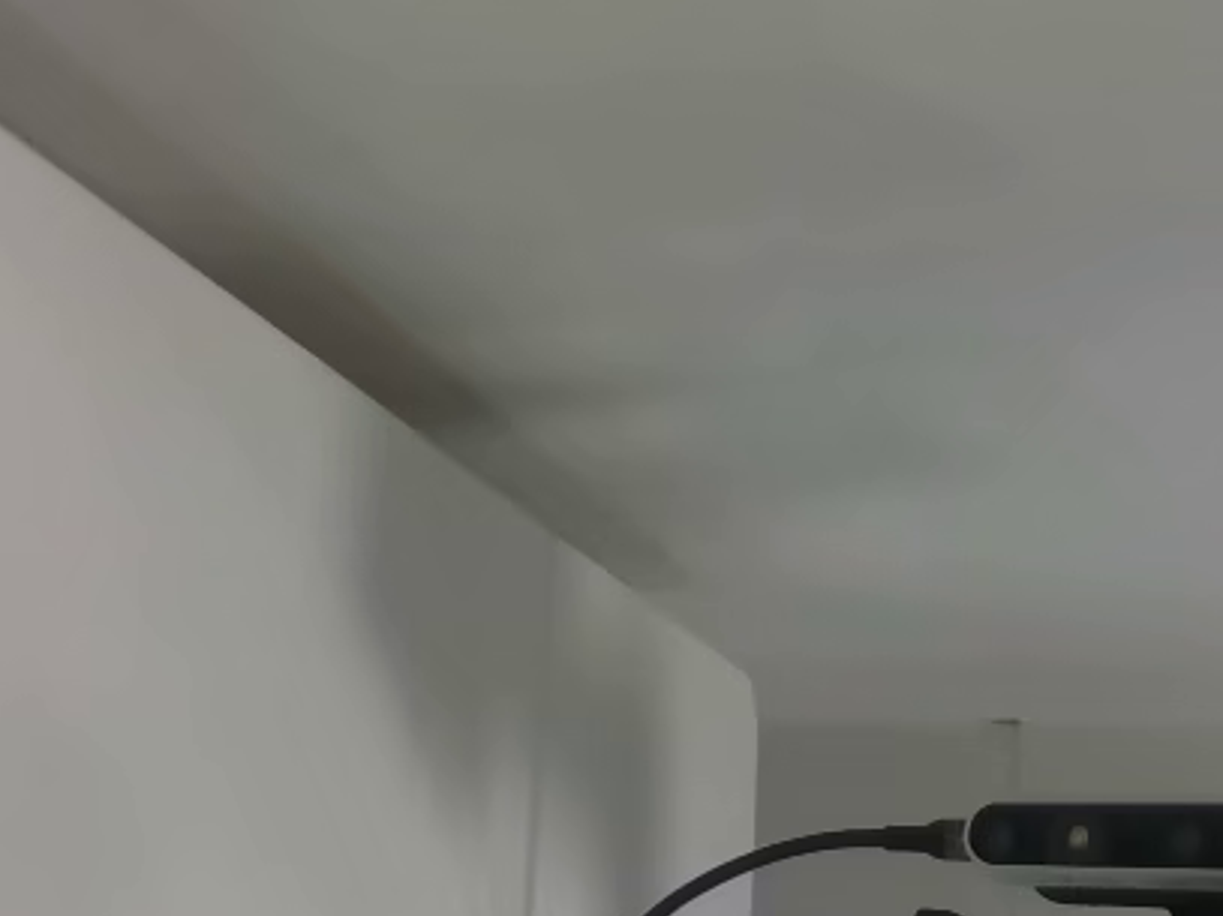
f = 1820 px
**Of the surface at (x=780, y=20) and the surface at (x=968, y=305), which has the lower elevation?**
surface at (x=780, y=20)

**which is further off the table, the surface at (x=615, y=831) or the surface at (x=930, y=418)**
surface at (x=930, y=418)

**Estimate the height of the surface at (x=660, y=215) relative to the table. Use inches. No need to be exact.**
3

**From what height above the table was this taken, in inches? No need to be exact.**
8

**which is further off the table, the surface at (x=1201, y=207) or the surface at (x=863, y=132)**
surface at (x=1201, y=207)

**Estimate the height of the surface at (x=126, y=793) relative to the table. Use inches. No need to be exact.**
0

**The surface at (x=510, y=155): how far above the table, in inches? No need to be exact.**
2

